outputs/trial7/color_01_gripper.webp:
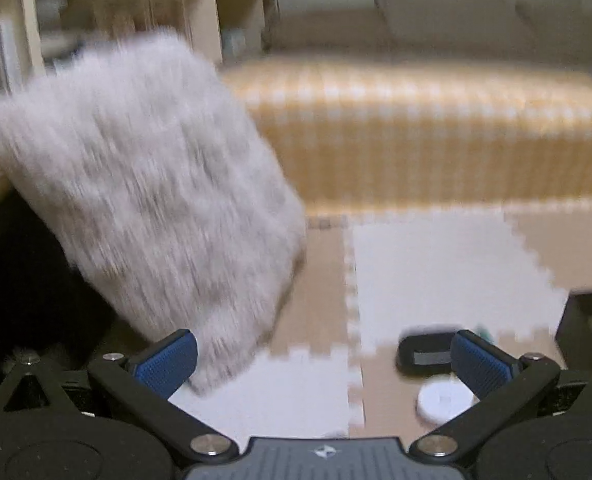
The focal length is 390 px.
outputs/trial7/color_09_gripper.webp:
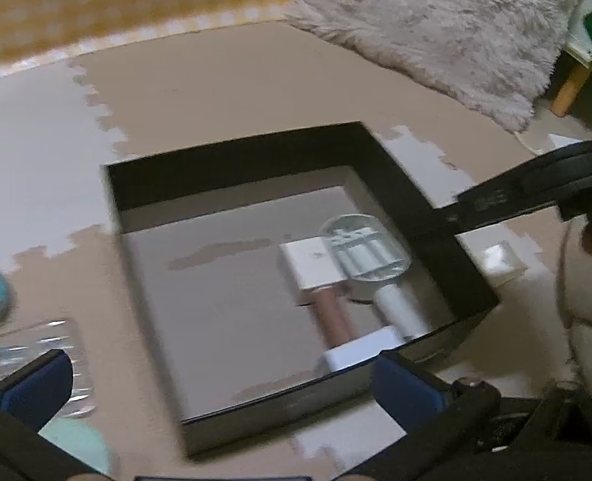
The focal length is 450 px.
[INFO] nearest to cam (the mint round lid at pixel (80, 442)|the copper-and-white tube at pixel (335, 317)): mint round lid
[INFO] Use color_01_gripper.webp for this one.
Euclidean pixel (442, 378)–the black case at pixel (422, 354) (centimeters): 3.4
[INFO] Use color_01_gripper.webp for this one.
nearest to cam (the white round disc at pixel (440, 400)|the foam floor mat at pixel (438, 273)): white round disc
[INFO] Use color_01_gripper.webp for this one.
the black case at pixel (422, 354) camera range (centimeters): 35.4
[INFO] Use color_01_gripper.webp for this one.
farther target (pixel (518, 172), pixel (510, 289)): pixel (518, 172)
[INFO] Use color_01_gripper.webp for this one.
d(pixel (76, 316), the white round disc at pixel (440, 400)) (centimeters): 41.9
